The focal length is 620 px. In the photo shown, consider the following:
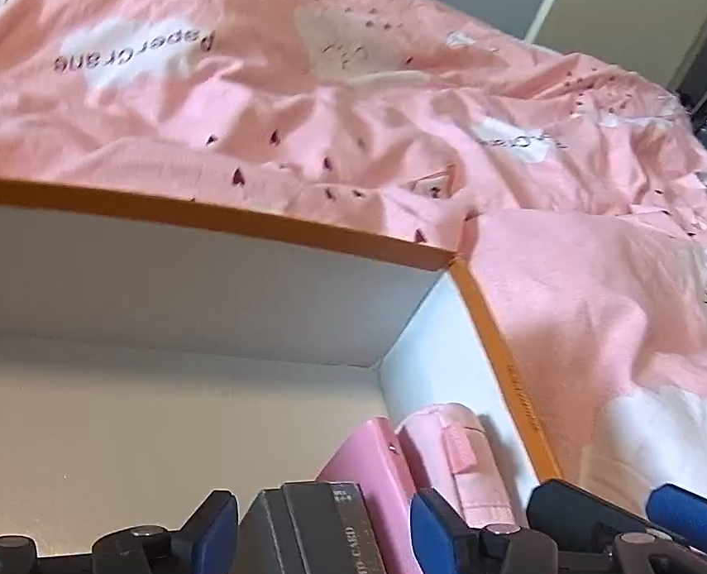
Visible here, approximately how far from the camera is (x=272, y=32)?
0.711 meters

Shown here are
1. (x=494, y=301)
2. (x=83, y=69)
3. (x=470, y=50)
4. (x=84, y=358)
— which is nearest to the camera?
(x=84, y=358)

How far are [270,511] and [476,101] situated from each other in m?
0.794

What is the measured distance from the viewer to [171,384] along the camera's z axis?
352 mm

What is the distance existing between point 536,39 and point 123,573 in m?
2.255

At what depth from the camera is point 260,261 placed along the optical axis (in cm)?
33.4

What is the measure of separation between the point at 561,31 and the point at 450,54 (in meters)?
1.273

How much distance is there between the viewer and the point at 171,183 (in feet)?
1.414

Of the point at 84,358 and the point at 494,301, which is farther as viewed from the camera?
the point at 494,301

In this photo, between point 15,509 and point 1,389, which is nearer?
point 15,509

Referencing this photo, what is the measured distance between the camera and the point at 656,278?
0.547 meters

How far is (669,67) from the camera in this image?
7.335ft

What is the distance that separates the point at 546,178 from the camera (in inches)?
30.13

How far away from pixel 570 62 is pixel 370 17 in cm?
48.9

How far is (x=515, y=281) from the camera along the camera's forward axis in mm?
473

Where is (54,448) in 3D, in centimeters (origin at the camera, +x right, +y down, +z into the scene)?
(-15.8, 8.3, 29.1)

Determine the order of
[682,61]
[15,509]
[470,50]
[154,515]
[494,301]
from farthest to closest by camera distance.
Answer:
[682,61]
[470,50]
[494,301]
[154,515]
[15,509]

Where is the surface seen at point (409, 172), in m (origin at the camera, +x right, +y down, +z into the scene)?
(0.059, -0.120, 0.636)

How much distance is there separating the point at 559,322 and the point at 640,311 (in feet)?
0.251

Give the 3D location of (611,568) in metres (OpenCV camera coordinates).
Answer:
(0.044, 0.046, 0.090)

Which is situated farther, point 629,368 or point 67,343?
point 629,368

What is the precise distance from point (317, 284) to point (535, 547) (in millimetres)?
272

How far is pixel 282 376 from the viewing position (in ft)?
1.289
